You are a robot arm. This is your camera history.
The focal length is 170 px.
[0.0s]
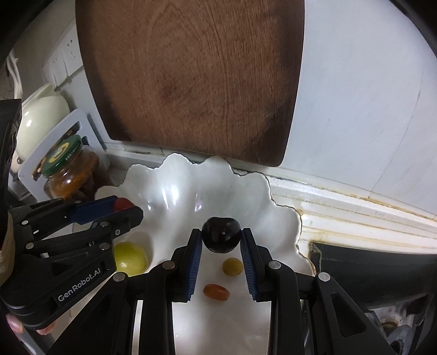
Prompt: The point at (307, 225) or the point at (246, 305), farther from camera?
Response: The point at (307, 225).

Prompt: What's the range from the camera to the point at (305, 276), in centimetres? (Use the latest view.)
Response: Approximately 6.9 cm.

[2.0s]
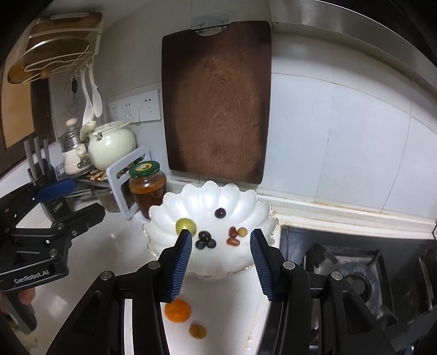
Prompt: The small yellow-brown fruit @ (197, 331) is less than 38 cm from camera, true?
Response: Yes.

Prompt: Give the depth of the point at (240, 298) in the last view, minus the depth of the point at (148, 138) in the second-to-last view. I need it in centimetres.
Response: 5.4 cm.

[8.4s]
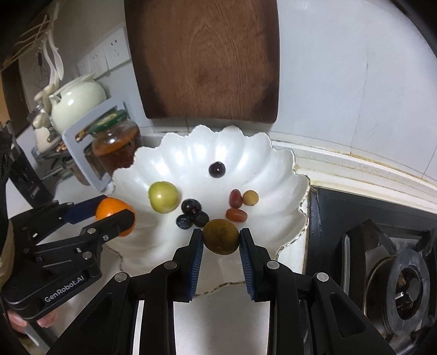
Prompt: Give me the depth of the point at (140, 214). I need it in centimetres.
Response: Approximately 24.0 cm.

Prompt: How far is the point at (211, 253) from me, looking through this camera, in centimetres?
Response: Approximately 19.9 cm.

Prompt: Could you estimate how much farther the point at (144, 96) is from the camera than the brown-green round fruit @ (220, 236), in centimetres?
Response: Approximately 17.4 cm.

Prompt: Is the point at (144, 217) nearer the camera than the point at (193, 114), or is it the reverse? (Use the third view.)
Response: The point at (144, 217).

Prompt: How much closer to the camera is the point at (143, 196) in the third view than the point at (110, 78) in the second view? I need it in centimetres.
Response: 14.0 cm.

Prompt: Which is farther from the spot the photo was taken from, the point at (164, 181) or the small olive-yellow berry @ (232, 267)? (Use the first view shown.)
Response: The point at (164, 181).

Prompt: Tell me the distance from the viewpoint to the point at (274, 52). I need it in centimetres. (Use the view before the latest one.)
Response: Approximately 26.0 cm.

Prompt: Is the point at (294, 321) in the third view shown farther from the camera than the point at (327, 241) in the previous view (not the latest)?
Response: No.

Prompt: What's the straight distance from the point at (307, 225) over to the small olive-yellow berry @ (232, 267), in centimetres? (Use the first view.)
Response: Approximately 13.0 cm.

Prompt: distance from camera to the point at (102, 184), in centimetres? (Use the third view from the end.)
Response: Approximately 20.9 cm.

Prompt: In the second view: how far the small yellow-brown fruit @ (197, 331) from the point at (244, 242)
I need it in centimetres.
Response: Approximately 21.9 cm.

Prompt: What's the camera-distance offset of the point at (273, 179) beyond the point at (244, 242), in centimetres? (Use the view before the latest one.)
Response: Approximately 6.6 cm.

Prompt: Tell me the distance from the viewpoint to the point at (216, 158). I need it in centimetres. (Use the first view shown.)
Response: Approximately 22.0 cm.

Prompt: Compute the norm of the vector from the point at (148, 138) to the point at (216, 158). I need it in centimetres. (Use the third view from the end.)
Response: Approximately 9.5 cm.

